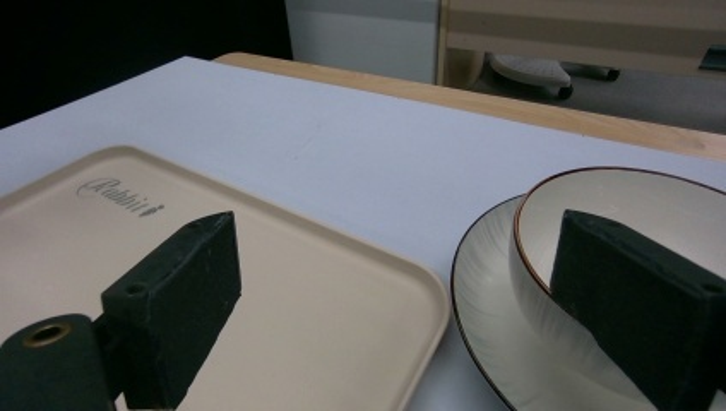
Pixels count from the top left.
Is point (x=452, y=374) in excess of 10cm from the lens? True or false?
True

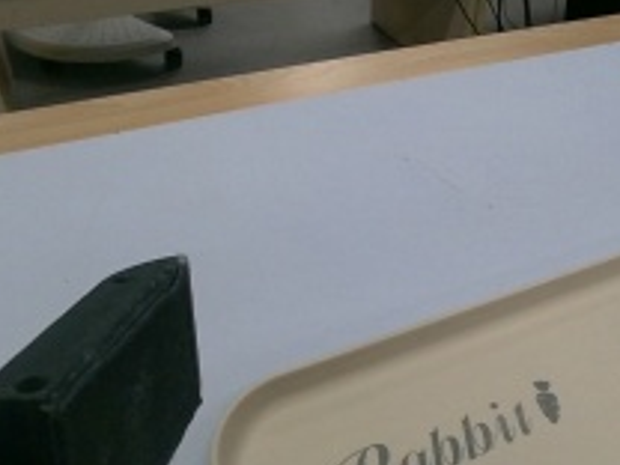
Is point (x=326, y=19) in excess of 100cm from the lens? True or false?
True

